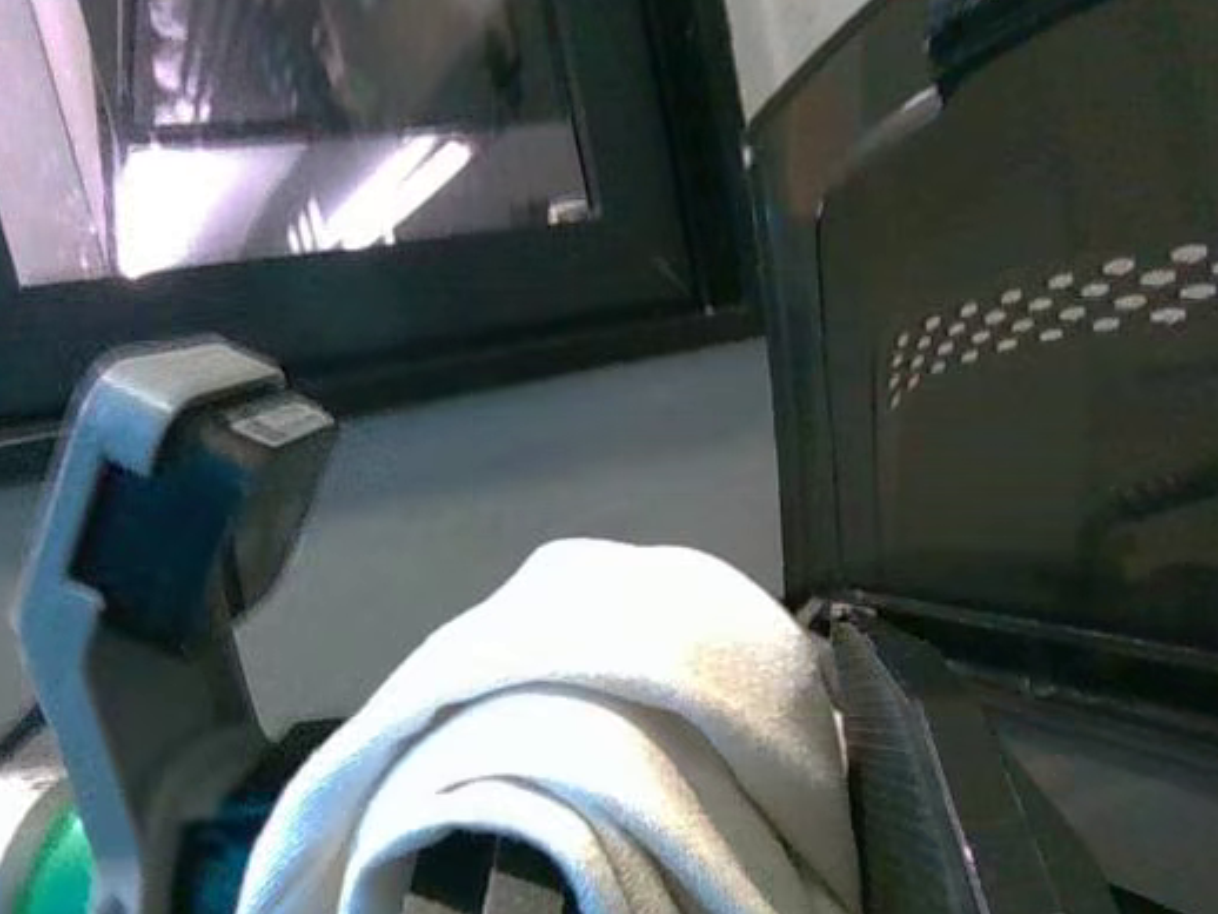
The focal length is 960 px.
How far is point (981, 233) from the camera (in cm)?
41.0
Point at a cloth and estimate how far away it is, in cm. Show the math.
Pixel: (626, 715)
Edge pixels: (271, 816), (847, 816)
Apparent size = 847 − 271 = 576 px
Real size ≈ 5.5 cm
Depth = focal length × real size / apparent size = 960 × 5.5 / 576 = 9.2 cm
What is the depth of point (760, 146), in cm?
51.0
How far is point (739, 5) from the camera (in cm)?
71.3
